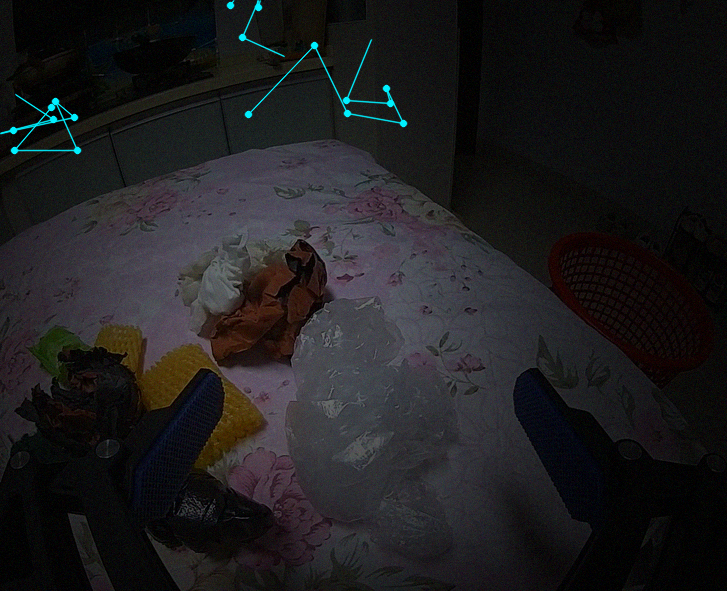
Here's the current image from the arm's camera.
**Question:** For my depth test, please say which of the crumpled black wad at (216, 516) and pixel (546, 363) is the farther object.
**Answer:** pixel (546, 363)

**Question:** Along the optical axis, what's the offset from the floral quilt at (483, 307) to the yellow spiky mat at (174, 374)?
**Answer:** -56 millimeters

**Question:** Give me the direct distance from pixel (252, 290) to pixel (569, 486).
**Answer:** 202 millimeters

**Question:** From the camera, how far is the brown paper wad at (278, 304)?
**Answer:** 217 millimeters

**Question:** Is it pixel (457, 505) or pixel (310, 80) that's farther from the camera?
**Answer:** pixel (310, 80)

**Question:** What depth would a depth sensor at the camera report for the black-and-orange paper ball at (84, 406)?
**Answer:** 143 millimeters

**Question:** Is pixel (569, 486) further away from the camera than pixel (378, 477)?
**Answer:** no

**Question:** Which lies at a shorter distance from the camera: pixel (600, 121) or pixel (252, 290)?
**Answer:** pixel (252, 290)

